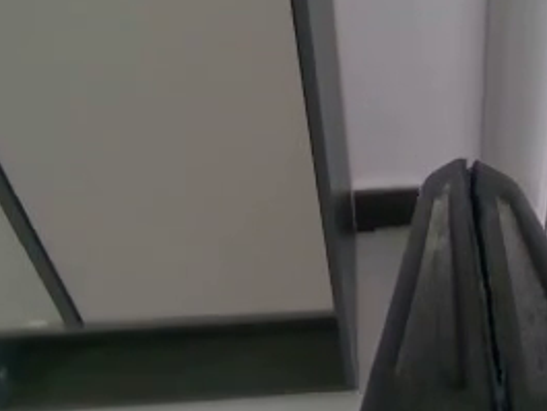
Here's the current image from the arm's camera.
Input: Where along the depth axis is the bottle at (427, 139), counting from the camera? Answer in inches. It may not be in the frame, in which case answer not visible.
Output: not visible
Input: Find a grey-doored cabinet and give the pixel. It may not be in the frame, in which case answer not visible.
Output: (67, 79)
Input: Find a wall and give the pixel. It may not be in the frame, in which case answer not visible.
Output: (407, 1)
Input: Can you estimate how far the spot at (162, 294) is from the spot at (403, 21)? Answer in inches.
Output: 13.7
